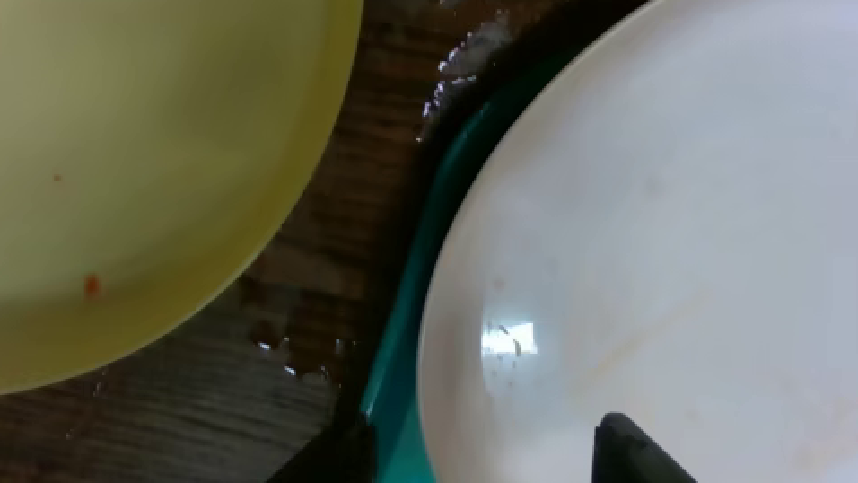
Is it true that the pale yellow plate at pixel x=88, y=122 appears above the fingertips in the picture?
yep
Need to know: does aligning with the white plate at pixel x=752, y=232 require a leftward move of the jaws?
nope
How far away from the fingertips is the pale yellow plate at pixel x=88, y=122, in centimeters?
10.7 centimeters
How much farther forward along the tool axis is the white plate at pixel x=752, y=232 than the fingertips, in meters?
0.056 meters
